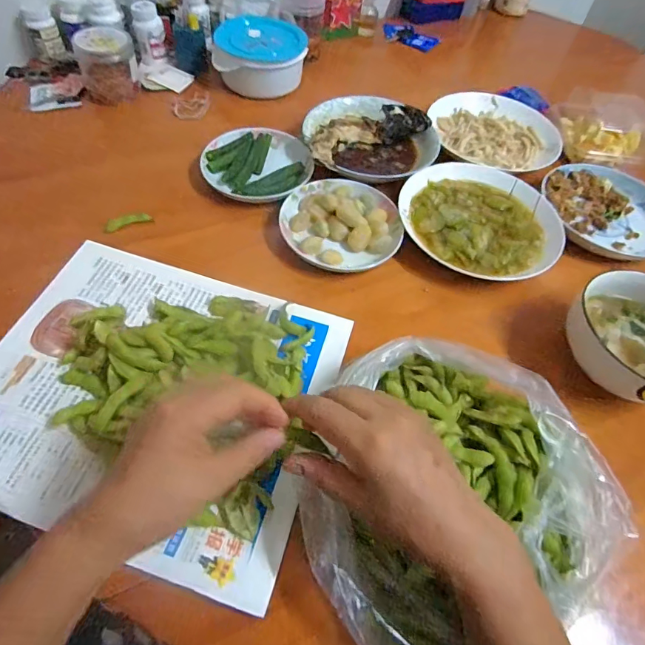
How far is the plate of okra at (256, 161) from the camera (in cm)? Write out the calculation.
Opposite edges: (198, 165), (313, 165)
Actual size: about 16.3 cm
Apparent size = 313 - 198 = 115 px
Focal length: about 440 px
Distance = focal length * actual size / apparent size = 440 * 16.3 / 115 = 62.4 cm
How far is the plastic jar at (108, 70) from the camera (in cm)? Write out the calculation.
Opposite edges: (105, 25), (105, 103)
Actual size: about 12.3 cm
Apparent size = 103 - 25 = 78 px
Distance = focal length * actual size / apparent size = 440 * 12.3 / 78 = 69.4 cm
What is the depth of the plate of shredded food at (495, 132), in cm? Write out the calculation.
Opposite edges: (427, 114), (562, 149)
Actual size: about 22.5 cm
Apparent size = sqrt((562 - 427)^2 + (149 - 114)^2) = 139 px
Distance = focal length * actual size / apparent size = 440 * 22.5 / 139 = 71.2 cm
